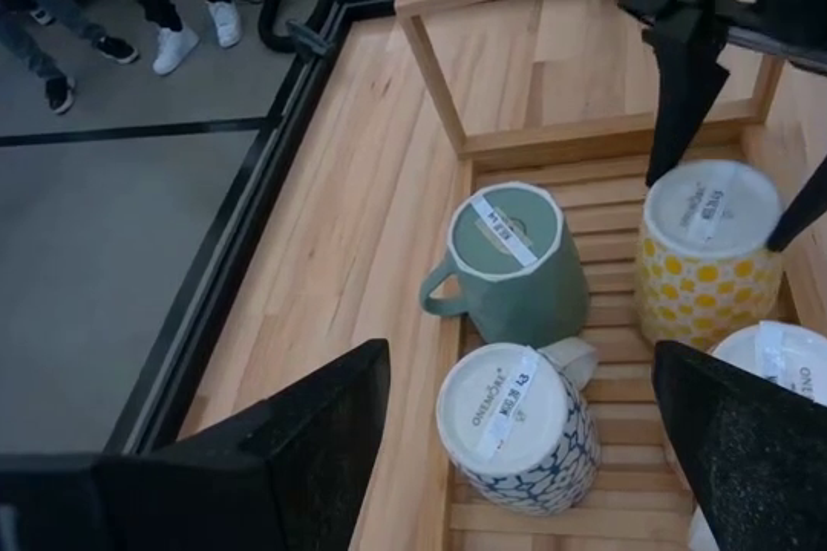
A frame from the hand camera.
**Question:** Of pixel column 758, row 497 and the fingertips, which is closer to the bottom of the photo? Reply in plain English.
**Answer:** Pixel column 758, row 497 is closer to the bottom edge than the fingertips.

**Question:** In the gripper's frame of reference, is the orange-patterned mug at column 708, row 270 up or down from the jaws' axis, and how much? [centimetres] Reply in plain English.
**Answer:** It's 2.6 centimeters down in the gripper's frame.

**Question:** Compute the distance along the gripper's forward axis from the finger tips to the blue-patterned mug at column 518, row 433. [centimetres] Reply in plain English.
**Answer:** The blue-patterned mug at column 518, row 433 is 10.1 centimeters ahead.

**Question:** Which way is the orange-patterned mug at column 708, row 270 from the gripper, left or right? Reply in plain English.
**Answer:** Right, no doubt.

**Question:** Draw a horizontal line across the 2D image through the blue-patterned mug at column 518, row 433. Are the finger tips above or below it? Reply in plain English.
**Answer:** The finger tips appear above the blue-patterned mug at column 518, row 433 in the 2D image.

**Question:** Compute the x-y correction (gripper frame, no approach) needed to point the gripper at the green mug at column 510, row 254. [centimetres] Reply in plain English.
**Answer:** Move 0.4 centimeters right and 3.1 centimeters down.

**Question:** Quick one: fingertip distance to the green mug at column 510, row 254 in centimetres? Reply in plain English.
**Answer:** It's 19.1 centimeters.

